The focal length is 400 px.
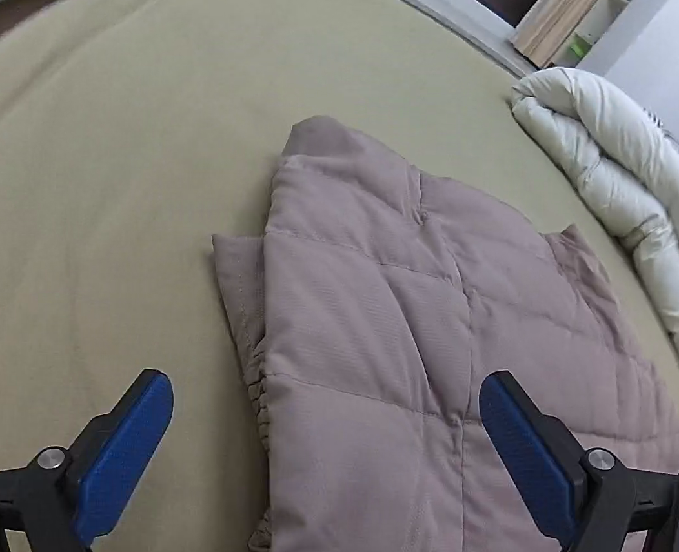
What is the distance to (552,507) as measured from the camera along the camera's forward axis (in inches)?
2.50

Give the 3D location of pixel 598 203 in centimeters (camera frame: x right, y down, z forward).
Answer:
(55.5, -15.2, 72.2)

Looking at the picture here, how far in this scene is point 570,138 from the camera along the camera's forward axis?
2.462 feet

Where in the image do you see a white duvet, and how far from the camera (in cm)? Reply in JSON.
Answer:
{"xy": [641, 224], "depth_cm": 66.0}

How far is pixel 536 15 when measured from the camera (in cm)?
228.3

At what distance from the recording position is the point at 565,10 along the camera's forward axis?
2127 mm

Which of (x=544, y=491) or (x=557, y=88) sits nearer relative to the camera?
(x=544, y=491)

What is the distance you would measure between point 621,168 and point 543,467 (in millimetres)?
888

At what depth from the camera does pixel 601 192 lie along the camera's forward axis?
0.712 meters

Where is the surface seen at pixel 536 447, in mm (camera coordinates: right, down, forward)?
(43, 38, 75)

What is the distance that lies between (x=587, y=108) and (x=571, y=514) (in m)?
0.917

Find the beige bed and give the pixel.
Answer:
(48, 237)

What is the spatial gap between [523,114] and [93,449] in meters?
0.976

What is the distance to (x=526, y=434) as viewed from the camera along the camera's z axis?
0.261 feet

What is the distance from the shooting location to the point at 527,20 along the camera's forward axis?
7.723ft

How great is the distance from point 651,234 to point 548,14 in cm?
256.6

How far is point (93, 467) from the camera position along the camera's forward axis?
61 mm
